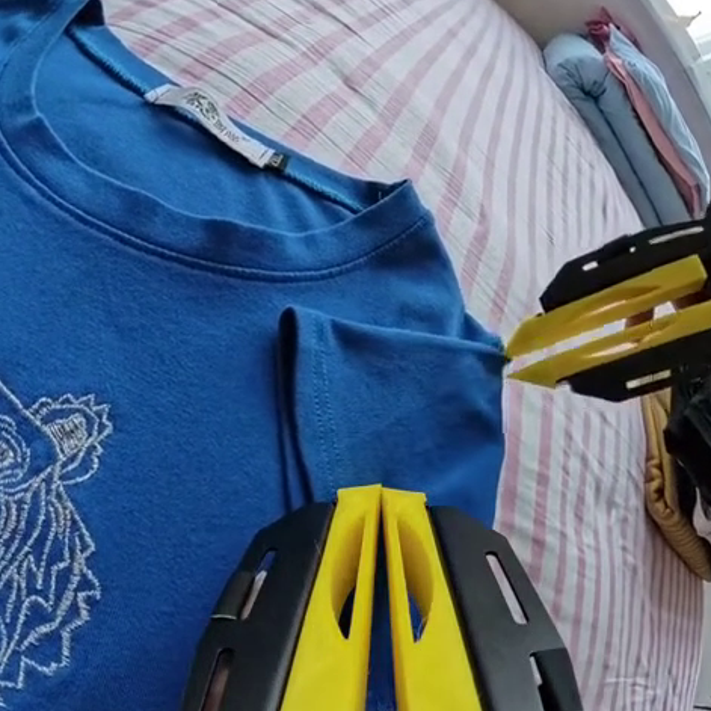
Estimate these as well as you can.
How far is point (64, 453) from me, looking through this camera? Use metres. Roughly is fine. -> 0.13
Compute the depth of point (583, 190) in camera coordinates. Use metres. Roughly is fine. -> 0.69
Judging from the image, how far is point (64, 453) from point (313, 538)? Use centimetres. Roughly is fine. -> 10
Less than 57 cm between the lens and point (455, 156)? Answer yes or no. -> Yes.
